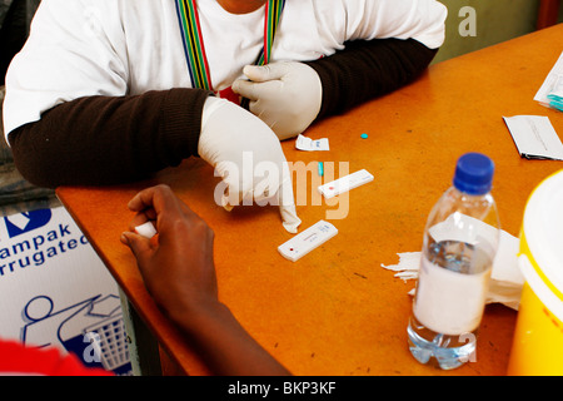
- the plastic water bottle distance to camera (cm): 68
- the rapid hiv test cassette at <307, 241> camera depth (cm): 82
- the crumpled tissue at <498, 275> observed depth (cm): 73
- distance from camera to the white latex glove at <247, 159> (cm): 82
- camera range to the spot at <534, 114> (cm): 105
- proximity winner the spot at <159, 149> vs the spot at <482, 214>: spot at <482, 214>
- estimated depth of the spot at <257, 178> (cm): 83
